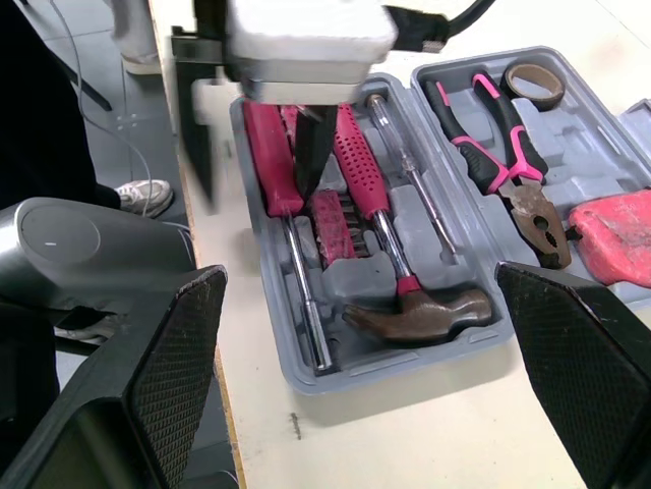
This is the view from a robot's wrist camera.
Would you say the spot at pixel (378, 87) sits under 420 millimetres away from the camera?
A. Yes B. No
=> A
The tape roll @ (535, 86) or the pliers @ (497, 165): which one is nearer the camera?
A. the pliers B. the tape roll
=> A
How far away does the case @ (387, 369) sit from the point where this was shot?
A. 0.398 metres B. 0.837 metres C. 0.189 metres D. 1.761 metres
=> C
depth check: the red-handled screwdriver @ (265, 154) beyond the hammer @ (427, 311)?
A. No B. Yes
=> B
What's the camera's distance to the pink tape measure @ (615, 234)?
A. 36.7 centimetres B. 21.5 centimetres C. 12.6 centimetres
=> B
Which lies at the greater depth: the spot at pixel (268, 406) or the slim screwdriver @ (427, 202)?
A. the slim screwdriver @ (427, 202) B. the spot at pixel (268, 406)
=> A
